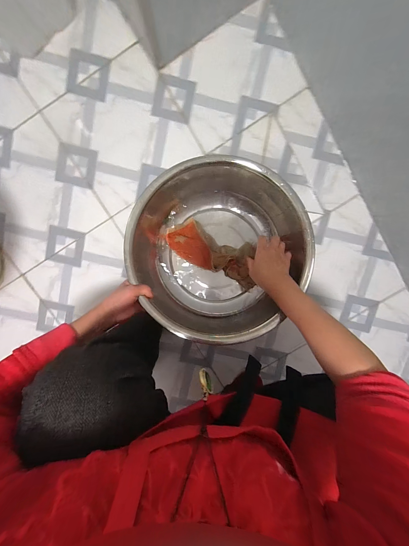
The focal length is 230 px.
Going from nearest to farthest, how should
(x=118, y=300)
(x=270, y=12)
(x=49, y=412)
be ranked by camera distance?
1. (x=49, y=412)
2. (x=118, y=300)
3. (x=270, y=12)

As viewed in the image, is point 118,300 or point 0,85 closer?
point 118,300

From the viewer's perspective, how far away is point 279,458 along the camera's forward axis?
0.235 metres

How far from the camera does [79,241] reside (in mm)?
614

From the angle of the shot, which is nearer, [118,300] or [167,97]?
[118,300]

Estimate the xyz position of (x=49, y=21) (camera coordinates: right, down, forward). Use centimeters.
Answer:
(-34.3, -55.6, 50.1)

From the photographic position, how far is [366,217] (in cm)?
59.7

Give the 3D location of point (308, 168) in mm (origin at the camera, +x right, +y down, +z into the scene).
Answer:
(269, -270, 589)

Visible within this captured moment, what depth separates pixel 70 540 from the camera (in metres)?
0.150

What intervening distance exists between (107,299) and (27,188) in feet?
1.365

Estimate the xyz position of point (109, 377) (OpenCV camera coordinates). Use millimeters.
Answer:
(-105, 116, 251)

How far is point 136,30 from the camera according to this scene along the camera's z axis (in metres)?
0.527

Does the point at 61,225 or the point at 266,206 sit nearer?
the point at 266,206

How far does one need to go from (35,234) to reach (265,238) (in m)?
0.592

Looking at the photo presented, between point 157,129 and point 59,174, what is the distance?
0.275 meters

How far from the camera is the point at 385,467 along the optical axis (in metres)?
0.204

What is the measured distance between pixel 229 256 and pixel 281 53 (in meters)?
0.498

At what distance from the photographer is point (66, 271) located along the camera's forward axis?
622mm

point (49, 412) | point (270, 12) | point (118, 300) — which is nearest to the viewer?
point (49, 412)

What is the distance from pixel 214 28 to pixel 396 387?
2.592 feet

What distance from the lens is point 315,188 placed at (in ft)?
1.971

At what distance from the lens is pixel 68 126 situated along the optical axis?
0.559m

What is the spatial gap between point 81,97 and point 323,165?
62.7 centimetres
